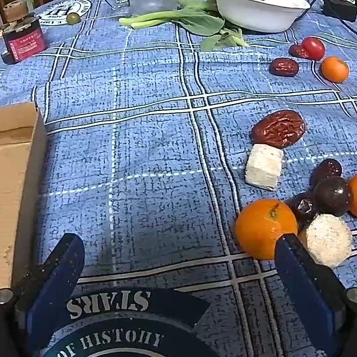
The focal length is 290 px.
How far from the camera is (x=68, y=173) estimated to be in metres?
0.210

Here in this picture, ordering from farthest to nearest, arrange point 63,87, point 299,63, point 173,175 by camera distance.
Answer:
1. point 299,63
2. point 63,87
3. point 173,175

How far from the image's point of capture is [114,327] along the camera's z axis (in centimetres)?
14.0

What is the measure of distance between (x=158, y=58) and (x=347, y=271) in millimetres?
285

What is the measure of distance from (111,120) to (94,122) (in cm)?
1.6

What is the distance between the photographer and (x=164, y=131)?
0.235 metres

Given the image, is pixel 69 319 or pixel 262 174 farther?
pixel 262 174

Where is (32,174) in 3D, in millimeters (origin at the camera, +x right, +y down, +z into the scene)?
(-101, -1, 178)

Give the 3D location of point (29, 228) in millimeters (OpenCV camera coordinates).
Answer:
(-95, 33, 162)

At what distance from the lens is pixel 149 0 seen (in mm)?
364

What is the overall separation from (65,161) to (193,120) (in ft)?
0.371

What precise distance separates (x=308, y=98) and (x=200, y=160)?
0.462ft

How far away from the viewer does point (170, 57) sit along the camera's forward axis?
1.005ft

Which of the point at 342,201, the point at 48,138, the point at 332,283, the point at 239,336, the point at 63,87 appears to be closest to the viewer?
the point at 332,283

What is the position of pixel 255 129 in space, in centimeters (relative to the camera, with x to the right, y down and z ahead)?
(5.9, -3.7, 21.0)

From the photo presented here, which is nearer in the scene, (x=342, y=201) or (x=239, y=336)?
(x=239, y=336)

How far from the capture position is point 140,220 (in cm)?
18.4

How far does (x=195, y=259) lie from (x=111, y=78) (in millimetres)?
207

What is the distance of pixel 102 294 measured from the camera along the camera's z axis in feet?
0.501

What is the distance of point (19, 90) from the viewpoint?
282mm

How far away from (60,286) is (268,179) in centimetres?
14.1

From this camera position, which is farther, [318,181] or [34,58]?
[34,58]

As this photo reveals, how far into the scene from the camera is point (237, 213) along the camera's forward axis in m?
0.183
